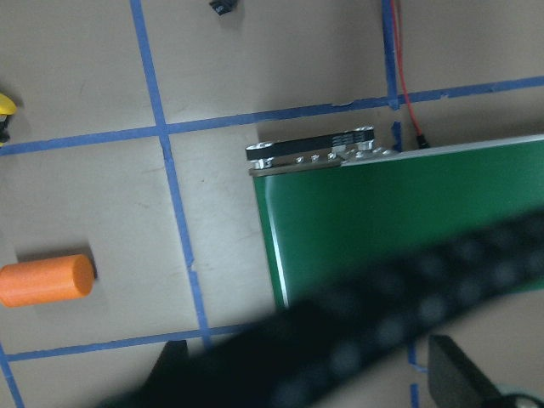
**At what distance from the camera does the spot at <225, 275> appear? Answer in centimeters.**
around 44.5 centimeters

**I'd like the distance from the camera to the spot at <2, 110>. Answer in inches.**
around 14.9 inches

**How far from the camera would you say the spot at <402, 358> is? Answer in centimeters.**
around 47.8 centimeters

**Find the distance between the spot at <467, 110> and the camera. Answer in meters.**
around 0.409 meters

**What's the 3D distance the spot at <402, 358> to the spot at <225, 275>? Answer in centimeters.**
around 23.8 centimeters

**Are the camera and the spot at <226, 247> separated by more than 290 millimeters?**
yes

